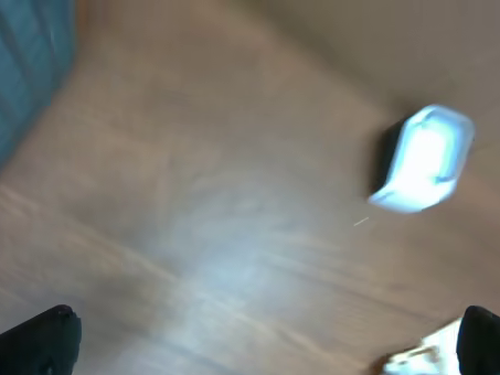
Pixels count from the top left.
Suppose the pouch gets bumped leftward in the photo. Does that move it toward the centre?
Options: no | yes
yes
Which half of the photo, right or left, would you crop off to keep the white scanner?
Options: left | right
left
